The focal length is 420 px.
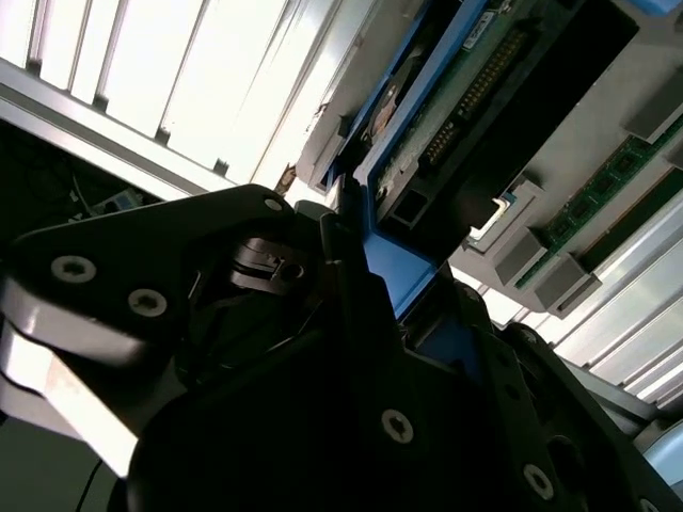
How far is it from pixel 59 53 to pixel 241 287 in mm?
225

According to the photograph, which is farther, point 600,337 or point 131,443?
point 600,337

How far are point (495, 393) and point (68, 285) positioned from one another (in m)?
0.079

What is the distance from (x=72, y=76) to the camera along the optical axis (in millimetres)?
246

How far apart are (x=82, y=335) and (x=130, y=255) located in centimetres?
1.7

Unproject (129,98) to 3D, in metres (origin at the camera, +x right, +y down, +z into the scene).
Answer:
(-0.126, -0.093, 0.251)

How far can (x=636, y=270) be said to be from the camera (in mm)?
293

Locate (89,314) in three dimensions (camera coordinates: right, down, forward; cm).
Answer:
(-3.8, 0.9, 6.3)

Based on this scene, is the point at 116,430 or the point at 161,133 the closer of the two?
the point at 116,430

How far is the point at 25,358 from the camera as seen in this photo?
69 mm

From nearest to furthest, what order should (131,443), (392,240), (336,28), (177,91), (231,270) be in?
(131,443), (231,270), (392,240), (336,28), (177,91)

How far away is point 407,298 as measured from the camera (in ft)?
0.449

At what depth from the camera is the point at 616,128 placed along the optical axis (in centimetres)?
24.1

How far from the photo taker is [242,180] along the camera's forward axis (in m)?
0.275

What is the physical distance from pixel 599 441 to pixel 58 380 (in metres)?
0.108

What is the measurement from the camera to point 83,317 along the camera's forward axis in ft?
0.207

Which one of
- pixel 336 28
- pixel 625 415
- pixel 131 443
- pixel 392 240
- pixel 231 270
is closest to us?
pixel 131 443

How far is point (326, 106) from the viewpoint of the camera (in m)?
0.249

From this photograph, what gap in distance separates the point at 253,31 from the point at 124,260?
0.652 feet

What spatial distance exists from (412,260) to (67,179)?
4.320 ft

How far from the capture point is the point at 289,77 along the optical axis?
0.792ft

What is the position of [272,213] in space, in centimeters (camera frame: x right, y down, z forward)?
(-1.7, -1.0, 10.7)

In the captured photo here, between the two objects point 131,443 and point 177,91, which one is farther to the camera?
point 177,91
